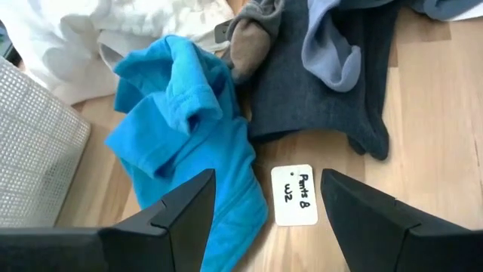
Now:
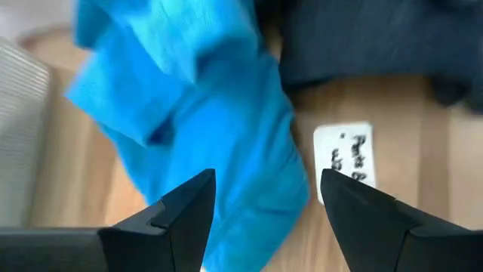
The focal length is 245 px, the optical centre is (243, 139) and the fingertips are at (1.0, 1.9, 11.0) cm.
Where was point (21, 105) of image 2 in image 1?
[67, 150]
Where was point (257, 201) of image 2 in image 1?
[227, 216]
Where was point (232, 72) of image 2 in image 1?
[215, 129]
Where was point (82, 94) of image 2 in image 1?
[115, 141]
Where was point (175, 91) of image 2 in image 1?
[177, 140]
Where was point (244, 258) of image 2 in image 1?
[216, 261]
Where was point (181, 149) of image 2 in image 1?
[178, 180]
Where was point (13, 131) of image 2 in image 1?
[57, 169]
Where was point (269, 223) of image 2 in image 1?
[236, 233]
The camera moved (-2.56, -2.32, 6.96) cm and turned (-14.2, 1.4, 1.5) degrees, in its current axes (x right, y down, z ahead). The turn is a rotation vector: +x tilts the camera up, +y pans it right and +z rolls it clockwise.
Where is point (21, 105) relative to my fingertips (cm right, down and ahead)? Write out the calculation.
Same point in image 1: (67, 150)
Lens distortion: small
Corrected for the turn = (67, 150) rotated by (14.2, -1.4, -1.5) degrees = (54, 93)
Disparity in x = 54 − 21 = 33 px
Pixels from centre = 54 − 243 = -189 px
Depth = (focal length × move right − pixels from centre × move ahead) / disparity = (245 × (-2.56) − (-189) × 6.96) / 33 = (-627.2 − (-1315.44)) / 33 = 688.24 / 33 = 20.9 cm
Right of the camera ≈ -19.2 cm
Down from the camera ≈ -2.9 cm
From the fingertips = (right, down, depth) − fingertips = (-19.2, -2.9, 20.9) − (1.0, 1.9, 11.0) = (-20.2, -4.8, 9.9) cm
Between the fingers? no
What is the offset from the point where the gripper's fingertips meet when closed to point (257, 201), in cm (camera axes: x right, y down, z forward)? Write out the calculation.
Same point in image 1: (227, 216)
Lens distortion: small
Corrected for the turn = (227, 216) rotated by (14.2, -1.4, -1.5) degrees = (223, 153)
Disparity in y = 153 − 201 = -48 px
Pixels from centre = 153 − 139 = 14 px
Depth = (focal length × move down − pixels from centre × move ahead) / disparity = (245 × (-2.32) − 14 × 6.96) / (-48) = (-568.4 − 97.44) / (-48) = -665.84 / (-48) = 13.9 cm
Right of the camera = (x − centre x) × depth / focal length = (257 − 243) × 13.9 / 245 = 0.8 cm
Down from the camera = (y − centre y) × depth / focal length = (201 − 139) × 13.9 / 245 = 3.5 cm
From the fingertips = (right, down, depth) − fingertips = (0.8, 3.5, 13.9) − (1.0, 1.9, 11.0) = (-0.2, 1.6, 2.9) cm
Between the fingers? no
